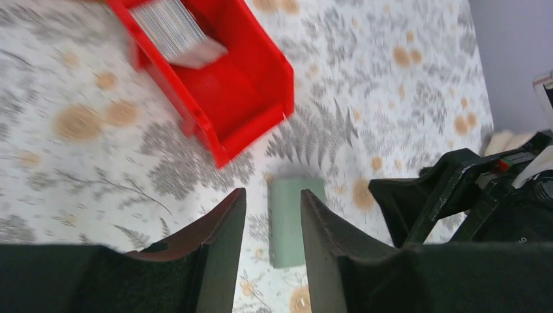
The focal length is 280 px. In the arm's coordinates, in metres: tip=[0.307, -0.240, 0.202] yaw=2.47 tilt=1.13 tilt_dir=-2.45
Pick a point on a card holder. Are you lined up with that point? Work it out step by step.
Card holder: at (290, 222)
Where the gripper would land, going straight down: (209, 209)
Error right in the picture ≈ 0.104 m
Error up in the picture ≈ -0.013 m
Picture right, in the arm's axes = (cos(yaw), sin(yaw)) = (cos(2.47), sin(2.47)) = (-0.783, 0.622)
Picture up, in the arm's axes = (-sin(yaw), cos(yaw)) = (-0.622, -0.783)
Move = error right * picture right + error up * picture up = 0.104 * (-0.783, 0.622) + (-0.013) * (-0.622, -0.783) = (-0.073, 0.075) m
Target = tip + move = (0.307, -0.240) + (-0.073, 0.075) = (0.234, -0.165) m
Length of the move = sqrt((-0.073)^2 + 0.075^2) = 0.105 m
Lined up (within 0.02 m)? 0.105 >= 0.02, so no
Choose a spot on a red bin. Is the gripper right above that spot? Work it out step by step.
Red bin: at (228, 98)
Where the gripper would land, going straight down: (209, 209)
Error right in the picture ≈ 0.015 m
Error up in the picture ≈ 0.136 m
Picture right, in the arm's axes = (cos(yaw), sin(yaw)) = (cos(2.47), sin(2.47)) = (-0.783, 0.622)
Picture up, in the arm's axes = (-sin(yaw), cos(yaw)) = (-0.622, -0.783)
Move = error right * picture right + error up * picture up = 0.015 * (-0.783, 0.622) + 0.136 * (-0.622, -0.783) = (-0.096, -0.097) m
Target = tip + move = (0.307, -0.240) + (-0.096, -0.097) = (0.211, -0.337) m
Length of the move = sqrt((-0.096)^2 + (-0.097)^2) = 0.136 m
Lined up (within 0.02 m)? 0.136 >= 0.02, so no
